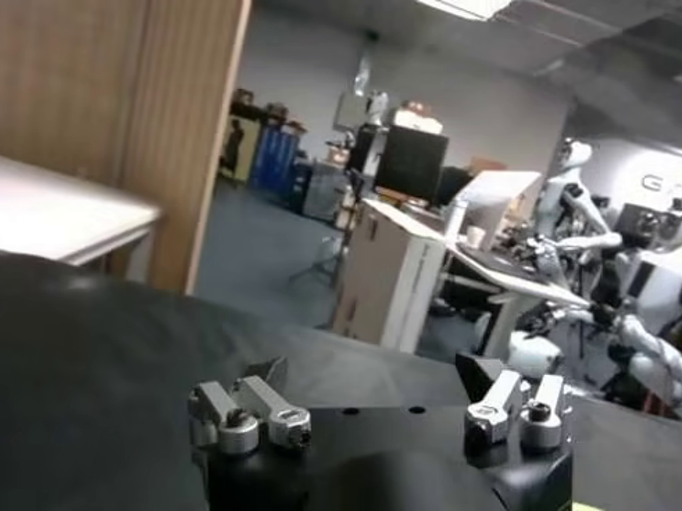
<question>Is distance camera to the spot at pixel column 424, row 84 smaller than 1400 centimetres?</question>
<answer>yes</answer>
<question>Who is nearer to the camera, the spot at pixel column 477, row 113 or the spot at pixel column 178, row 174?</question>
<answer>the spot at pixel column 178, row 174</answer>
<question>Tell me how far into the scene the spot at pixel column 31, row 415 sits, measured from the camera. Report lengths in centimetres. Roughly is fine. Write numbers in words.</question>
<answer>thirty-four centimetres</answer>
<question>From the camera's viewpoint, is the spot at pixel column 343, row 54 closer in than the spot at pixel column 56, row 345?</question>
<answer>no</answer>
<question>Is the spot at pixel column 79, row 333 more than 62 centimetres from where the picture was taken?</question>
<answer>no</answer>
